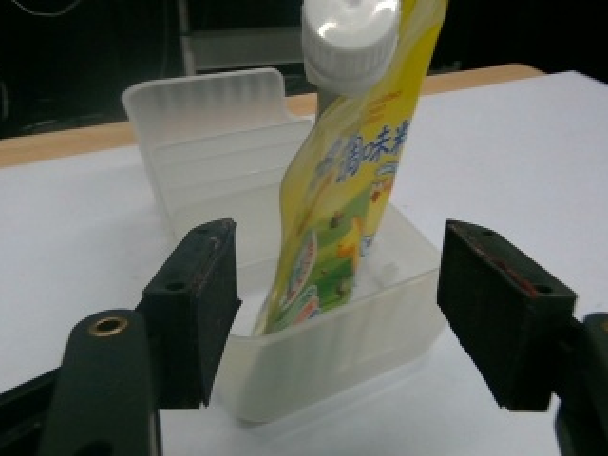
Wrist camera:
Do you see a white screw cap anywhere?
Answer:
yes
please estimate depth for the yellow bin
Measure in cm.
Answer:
yellow bin not visible
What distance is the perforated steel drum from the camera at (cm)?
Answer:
not in the image
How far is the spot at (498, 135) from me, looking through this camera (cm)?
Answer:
46.4
